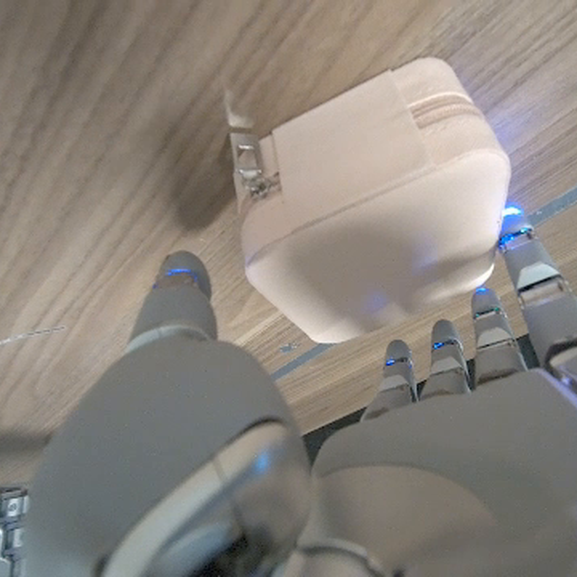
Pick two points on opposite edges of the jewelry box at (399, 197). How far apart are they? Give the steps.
Physical size ≈ 8.8 cm
Edges: (241, 224), (508, 179)
Size in pixels = √((508 − 241)² + (224 − 179)²) = 271 px
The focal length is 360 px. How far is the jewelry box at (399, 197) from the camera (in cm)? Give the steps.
Depth = focal length × physical size ÷ size in pixels = 360 × 8.8 ÷ 271 = 11.7 cm
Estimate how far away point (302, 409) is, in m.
0.484
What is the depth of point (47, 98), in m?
0.107
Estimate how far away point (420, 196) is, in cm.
10.9
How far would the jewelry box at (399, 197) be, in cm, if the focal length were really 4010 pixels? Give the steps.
Depth = focal length × physical size ÷ size in pixels = 4010 × 8.8 ÷ 271 = 130.2 cm
